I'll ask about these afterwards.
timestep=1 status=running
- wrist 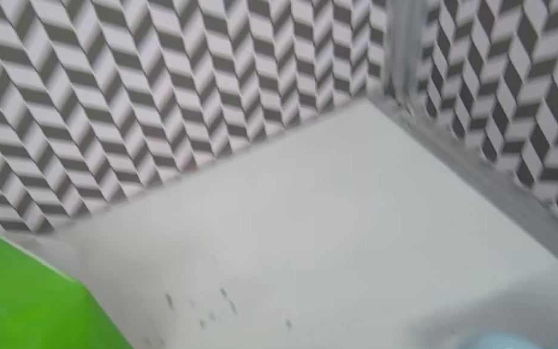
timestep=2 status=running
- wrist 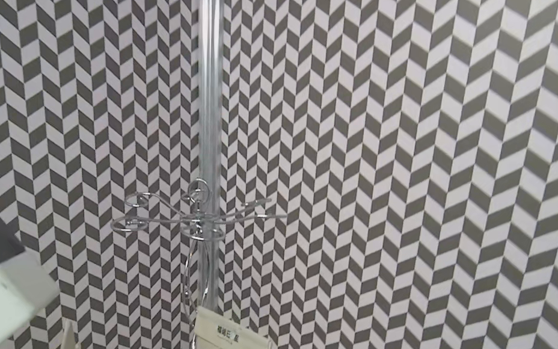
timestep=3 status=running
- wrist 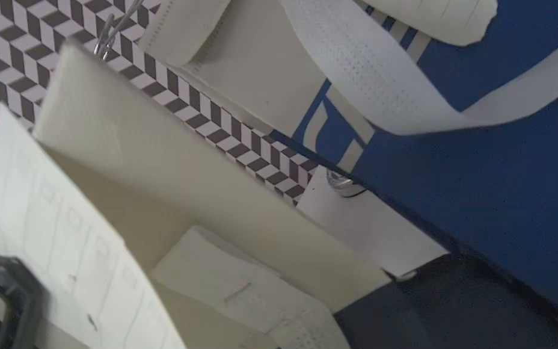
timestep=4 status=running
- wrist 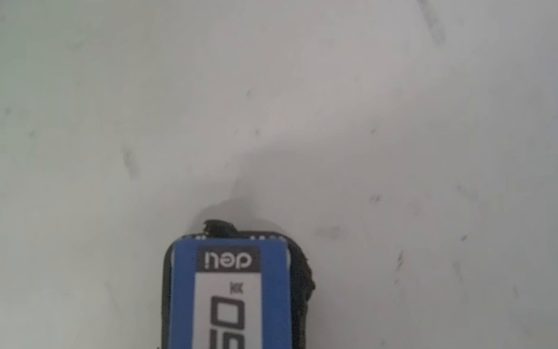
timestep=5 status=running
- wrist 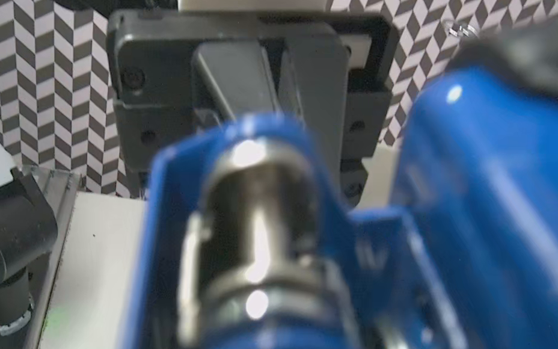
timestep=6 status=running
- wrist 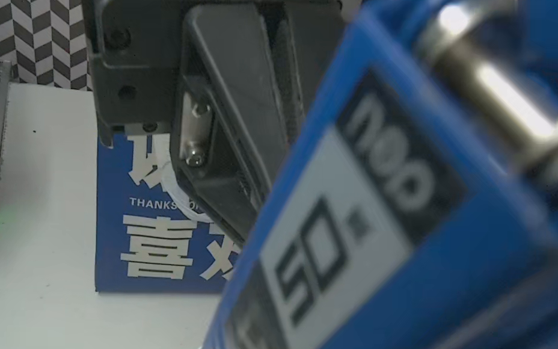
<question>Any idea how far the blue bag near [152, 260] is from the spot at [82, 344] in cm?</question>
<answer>10.0 centimetres.</answer>
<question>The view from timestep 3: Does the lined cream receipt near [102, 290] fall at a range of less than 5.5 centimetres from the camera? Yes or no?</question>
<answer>No.</answer>
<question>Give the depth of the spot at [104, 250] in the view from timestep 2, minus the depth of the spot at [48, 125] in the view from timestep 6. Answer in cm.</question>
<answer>9.7 centimetres.</answer>
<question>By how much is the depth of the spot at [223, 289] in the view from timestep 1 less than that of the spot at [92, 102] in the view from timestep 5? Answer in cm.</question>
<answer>22.4 centimetres.</answer>
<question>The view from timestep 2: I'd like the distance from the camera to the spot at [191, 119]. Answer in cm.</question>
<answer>75.9 centimetres.</answer>
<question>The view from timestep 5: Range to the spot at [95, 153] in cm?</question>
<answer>62.4 centimetres.</answer>
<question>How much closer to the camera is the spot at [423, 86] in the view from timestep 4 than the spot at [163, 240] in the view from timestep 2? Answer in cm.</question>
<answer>58.5 centimetres.</answer>
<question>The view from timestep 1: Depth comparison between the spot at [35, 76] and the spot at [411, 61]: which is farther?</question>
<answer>The spot at [411, 61].</answer>
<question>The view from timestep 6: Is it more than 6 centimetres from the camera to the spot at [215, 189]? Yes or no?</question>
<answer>Yes.</answer>
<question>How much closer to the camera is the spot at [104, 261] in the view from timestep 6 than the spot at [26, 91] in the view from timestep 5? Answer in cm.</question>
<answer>20.9 centimetres.</answer>
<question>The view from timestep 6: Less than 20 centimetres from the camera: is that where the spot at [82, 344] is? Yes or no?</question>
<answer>No.</answer>
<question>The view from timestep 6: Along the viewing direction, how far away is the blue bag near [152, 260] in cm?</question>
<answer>37.1 centimetres.</answer>
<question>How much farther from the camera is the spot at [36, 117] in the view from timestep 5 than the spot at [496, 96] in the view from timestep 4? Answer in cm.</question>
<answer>43.9 centimetres.</answer>
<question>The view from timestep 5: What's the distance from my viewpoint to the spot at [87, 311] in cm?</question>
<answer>42.0 centimetres.</answer>
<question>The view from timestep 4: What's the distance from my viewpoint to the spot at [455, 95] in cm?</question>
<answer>13.9 centimetres.</answer>
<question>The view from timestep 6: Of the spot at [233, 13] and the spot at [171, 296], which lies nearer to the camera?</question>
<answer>The spot at [233, 13].</answer>
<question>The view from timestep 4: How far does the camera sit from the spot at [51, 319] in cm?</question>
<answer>11.4 centimetres.</answer>
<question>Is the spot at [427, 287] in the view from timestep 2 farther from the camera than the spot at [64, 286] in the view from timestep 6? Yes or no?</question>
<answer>Yes.</answer>
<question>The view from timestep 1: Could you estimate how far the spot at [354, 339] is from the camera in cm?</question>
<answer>32.4 centimetres.</answer>
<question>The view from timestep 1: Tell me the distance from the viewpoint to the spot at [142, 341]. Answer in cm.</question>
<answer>32.9 centimetres.</answer>
